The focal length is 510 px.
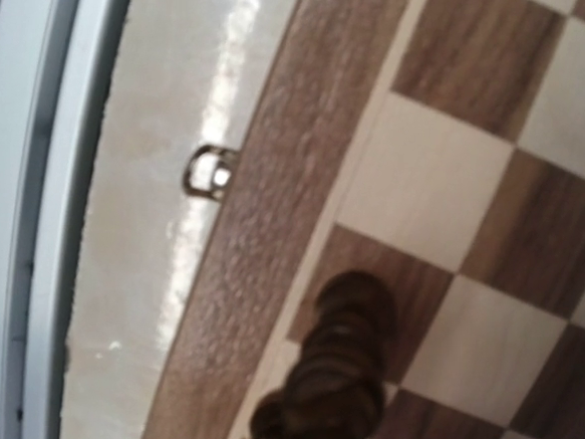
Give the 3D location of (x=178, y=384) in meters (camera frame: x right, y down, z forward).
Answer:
(-0.029, 0.042, 0.127)

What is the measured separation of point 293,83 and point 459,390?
3.17 inches

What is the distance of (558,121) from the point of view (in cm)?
10.1

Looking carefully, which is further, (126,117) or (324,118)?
(126,117)

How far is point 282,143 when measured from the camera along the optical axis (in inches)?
4.41

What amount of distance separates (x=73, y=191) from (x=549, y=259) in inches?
5.20

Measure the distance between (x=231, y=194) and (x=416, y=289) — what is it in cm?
4.7

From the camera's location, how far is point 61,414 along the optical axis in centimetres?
16.6

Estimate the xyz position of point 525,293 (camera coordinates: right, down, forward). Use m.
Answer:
(0.052, 0.017, 0.109)

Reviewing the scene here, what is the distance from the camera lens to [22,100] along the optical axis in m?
0.15

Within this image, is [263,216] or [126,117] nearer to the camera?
[263,216]

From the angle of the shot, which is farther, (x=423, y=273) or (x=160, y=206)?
(x=160, y=206)

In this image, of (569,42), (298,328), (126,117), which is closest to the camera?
(569,42)

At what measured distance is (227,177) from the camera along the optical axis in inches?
4.93

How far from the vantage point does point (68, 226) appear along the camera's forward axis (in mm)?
151

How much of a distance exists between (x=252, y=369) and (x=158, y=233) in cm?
5.0

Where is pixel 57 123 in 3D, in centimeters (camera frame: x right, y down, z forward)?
(-7.1, -2.9, 14.5)

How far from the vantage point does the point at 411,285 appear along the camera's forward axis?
0.11 meters

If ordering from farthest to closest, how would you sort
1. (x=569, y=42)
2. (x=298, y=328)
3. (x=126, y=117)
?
(x=126, y=117) > (x=298, y=328) > (x=569, y=42)

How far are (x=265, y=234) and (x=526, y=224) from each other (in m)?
0.06

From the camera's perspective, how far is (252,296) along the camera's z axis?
0.391 ft

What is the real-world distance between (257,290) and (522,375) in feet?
0.22

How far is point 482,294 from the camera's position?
0.11 metres
